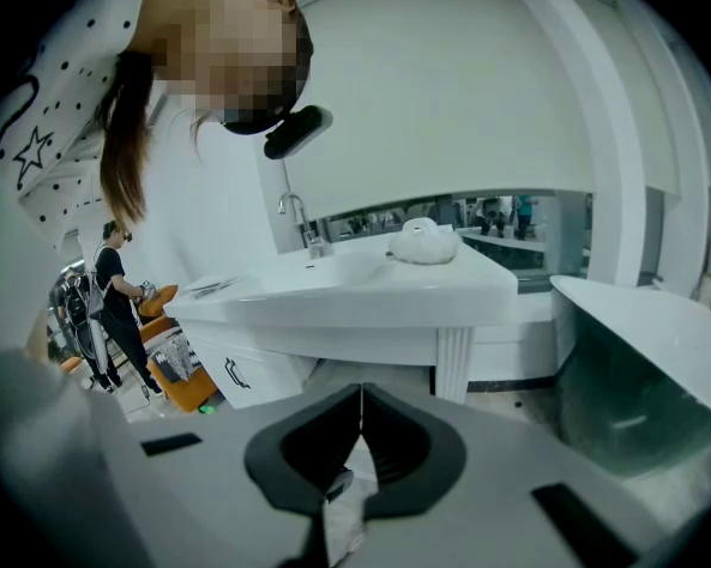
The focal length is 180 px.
> At what distance from the camera does the spot at pixel (x=229, y=181) appear? Reply in plain English.
From the lens, the spot at pixel (x=229, y=181) is about 31.6 inches away.
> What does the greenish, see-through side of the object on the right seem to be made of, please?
Glass or clear plastic
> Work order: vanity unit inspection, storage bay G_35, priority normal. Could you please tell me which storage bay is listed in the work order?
Storage bay G_35
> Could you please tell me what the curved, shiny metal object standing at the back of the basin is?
It is a faucet.
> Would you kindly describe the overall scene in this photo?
A gripper with dark jaws points toward a white vanity that has a fluffy white item resting on top. A person with a ponytail and a spotted white top leans in at the upper left, with their face blurred out. Farther back on the left, someone in dark clothes stands near orange furniture.
> Is the spot at pixel (x=230, y=234) or is the faucet at (x=315, y=246) the farther one from the camera? Reply in plain English.
In terms of distance to the camera, between the spot at pixel (x=230, y=234) and the faucet at (x=315, y=246) the larger belongs to the spot at pixel (x=230, y=234).
> Straight-line distance, the cabinet handle at (x=235, y=373) to the spot at pixel (x=229, y=181)? Reply in plain English.
The cabinet handle at (x=235, y=373) and the spot at pixel (x=229, y=181) are 37.0 inches apart.
> Is the white sink counter at (x=373, y=288) more remote from the camera than the cabinet handle at (x=235, y=373)?
no
